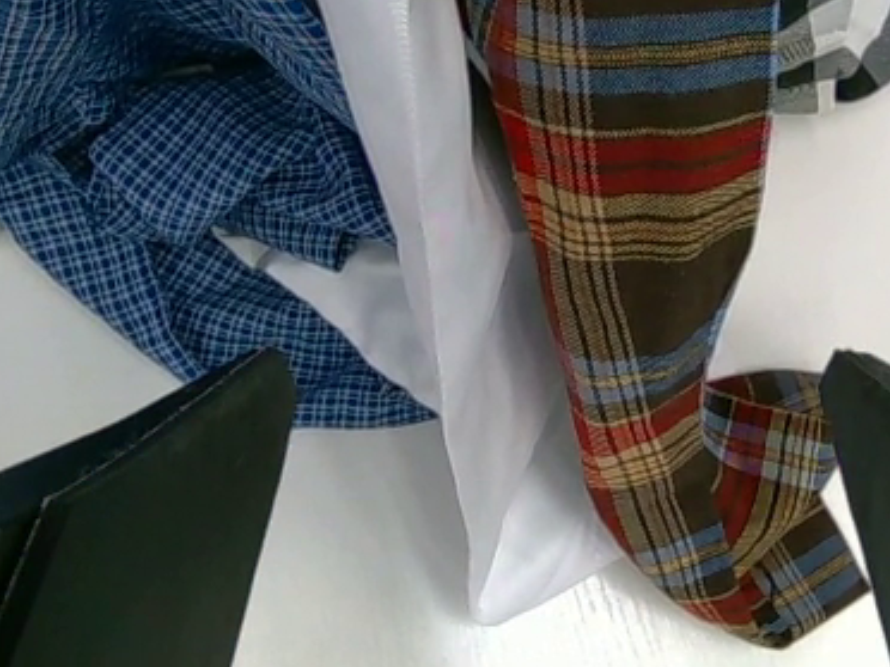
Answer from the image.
<question>fingertips to the red-orange plaid shirt @ [642, 84], forward component along the gripper's axis only? No need to be exact. Spell it out. Write "can't see it" for anything that's not in the picture.</question>
<answer>ninety-four millimetres</answer>
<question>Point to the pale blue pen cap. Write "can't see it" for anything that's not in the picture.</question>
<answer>can't see it</answer>
